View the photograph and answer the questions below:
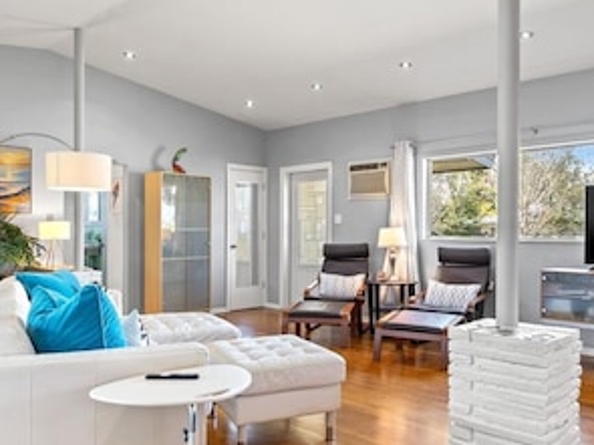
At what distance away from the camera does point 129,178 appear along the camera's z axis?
6909 mm

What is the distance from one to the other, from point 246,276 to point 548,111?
4658mm

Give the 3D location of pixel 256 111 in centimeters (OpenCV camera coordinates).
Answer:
(-51, -147, 748)

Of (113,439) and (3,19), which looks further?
(3,19)

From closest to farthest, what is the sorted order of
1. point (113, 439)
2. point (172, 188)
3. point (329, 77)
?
point (113, 439), point (329, 77), point (172, 188)

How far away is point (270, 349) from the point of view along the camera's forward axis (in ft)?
10.7

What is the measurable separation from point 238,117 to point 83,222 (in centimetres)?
275

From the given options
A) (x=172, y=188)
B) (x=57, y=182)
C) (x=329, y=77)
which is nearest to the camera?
(x=57, y=182)

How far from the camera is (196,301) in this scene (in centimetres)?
737

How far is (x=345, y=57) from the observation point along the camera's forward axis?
5.32 meters

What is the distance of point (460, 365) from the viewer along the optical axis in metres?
2.30

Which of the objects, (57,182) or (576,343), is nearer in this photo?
(576,343)

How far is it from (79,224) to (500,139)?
4.91 meters

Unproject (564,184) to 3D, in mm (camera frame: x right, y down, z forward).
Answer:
(2598, -366, 5162)

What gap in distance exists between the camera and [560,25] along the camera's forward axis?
13.5 feet

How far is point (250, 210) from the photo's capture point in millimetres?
8182

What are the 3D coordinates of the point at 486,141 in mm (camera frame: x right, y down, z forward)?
(2021, -848, 5738)

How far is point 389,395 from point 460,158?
3.22m

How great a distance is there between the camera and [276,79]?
617 centimetres

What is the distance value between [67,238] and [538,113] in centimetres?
490

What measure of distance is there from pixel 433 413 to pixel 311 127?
499 centimetres

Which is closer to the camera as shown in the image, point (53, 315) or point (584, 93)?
point (53, 315)

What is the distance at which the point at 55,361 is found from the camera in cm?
224
